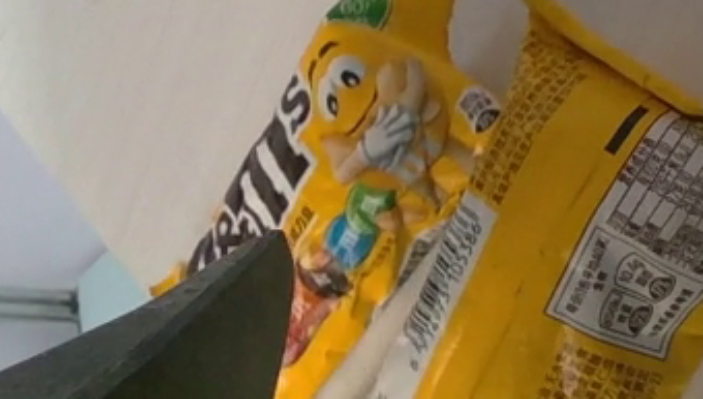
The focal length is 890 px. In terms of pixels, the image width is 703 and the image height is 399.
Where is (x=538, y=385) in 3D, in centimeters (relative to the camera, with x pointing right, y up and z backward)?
(3.2, -3.2, -15.1)

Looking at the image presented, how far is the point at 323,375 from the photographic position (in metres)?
0.195

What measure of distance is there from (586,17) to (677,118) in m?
0.048

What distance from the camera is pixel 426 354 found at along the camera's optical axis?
0.166 meters

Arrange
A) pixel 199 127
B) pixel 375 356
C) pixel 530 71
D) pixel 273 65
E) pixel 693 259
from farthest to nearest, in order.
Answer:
pixel 199 127, pixel 273 65, pixel 375 356, pixel 530 71, pixel 693 259

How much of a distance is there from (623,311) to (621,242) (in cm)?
1.1

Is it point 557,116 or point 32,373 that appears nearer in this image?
point 32,373

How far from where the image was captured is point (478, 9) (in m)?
0.207

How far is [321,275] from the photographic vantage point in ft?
0.635

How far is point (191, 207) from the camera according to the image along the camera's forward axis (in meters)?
0.295

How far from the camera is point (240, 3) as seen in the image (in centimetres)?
29.3

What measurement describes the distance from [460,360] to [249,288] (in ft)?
0.163

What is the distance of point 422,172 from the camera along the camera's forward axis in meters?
0.180

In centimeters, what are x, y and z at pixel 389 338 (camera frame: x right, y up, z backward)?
(0.8, -2.7, -18.1)

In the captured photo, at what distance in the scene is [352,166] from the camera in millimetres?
188

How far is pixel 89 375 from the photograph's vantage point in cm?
9.2

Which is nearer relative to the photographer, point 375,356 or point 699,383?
point 699,383

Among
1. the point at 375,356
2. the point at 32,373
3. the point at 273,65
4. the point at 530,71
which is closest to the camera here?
the point at 32,373

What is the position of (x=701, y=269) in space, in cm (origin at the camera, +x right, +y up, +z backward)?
(5.7, -1.2, -13.7)

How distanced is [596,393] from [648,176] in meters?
0.038

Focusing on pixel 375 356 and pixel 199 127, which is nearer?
pixel 375 356

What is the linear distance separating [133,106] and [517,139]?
20.9 cm

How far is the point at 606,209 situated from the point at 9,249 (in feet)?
3.377
